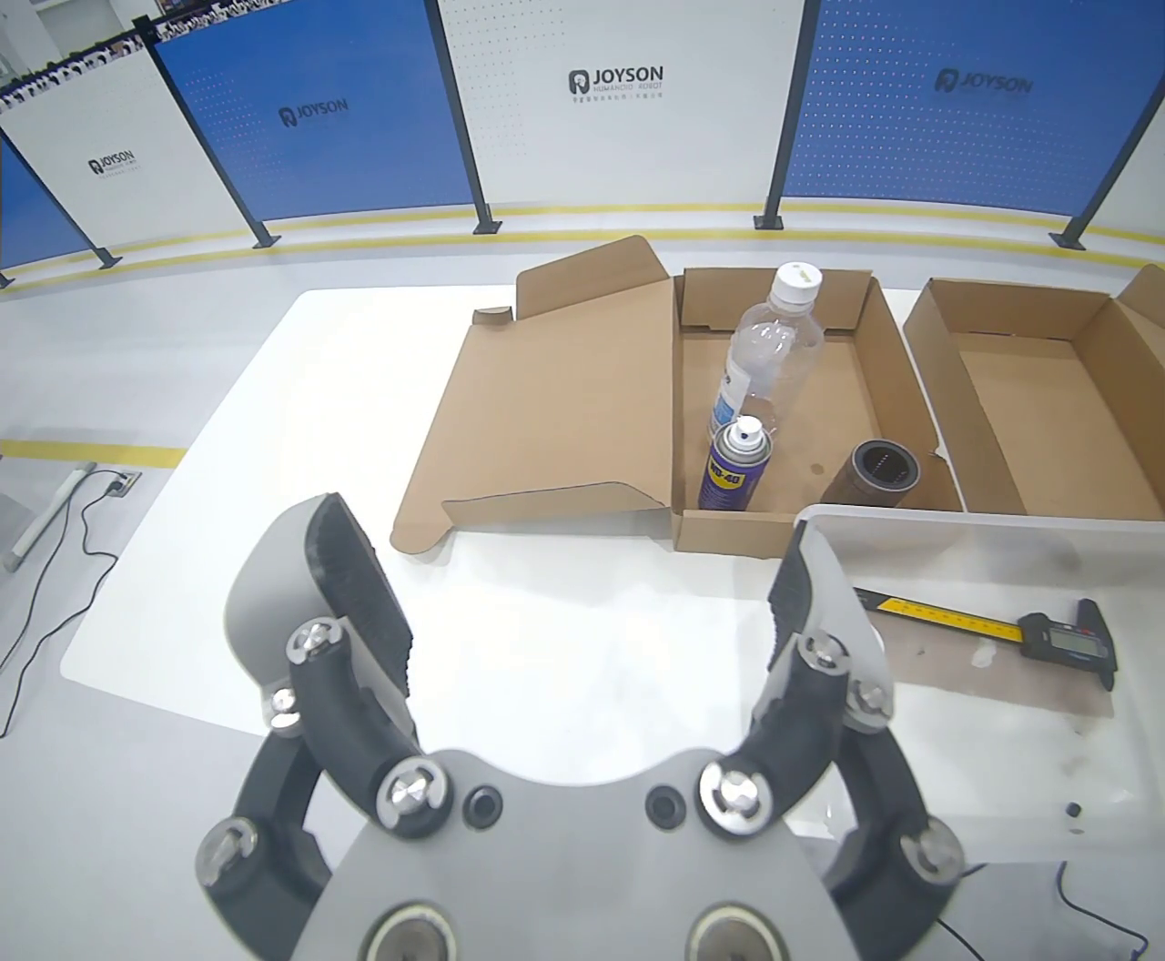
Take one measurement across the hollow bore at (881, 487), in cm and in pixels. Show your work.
Actual size ≈ 4.9 cm
Edge pixels: (845, 462), (901, 501)
Size in the image = √((901 - 845)² + (501 - 462)²) = 68 px
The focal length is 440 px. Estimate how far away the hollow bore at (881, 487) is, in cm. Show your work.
Depth = focal length · actual size / size in the image = 440 · 4.9 / 68 = 31.7 cm
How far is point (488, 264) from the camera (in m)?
2.12
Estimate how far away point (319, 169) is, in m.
2.23
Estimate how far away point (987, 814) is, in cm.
26.4
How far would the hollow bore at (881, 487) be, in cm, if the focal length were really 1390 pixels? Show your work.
Depth = focal length · actual size / size in the image = 1390 · 4.9 / 68 = 100.2 cm
